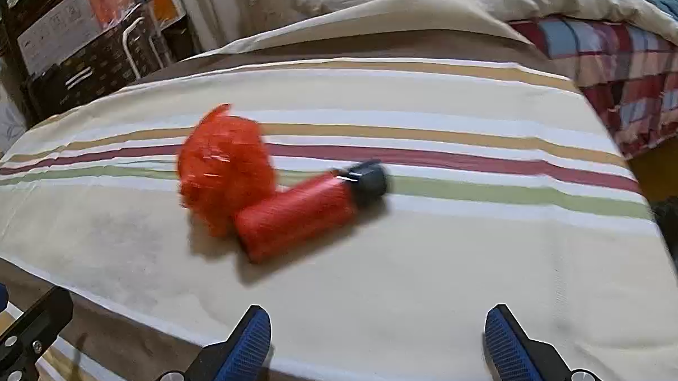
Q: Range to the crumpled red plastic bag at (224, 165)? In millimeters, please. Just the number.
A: 136
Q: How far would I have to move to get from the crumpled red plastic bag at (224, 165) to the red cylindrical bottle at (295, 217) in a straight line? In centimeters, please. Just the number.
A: 3.9
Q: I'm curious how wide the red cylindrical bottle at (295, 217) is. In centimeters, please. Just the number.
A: 2.3
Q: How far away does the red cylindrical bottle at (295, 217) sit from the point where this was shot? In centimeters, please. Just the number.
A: 13.7
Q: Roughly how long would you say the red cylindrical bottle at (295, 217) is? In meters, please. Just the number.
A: 0.067
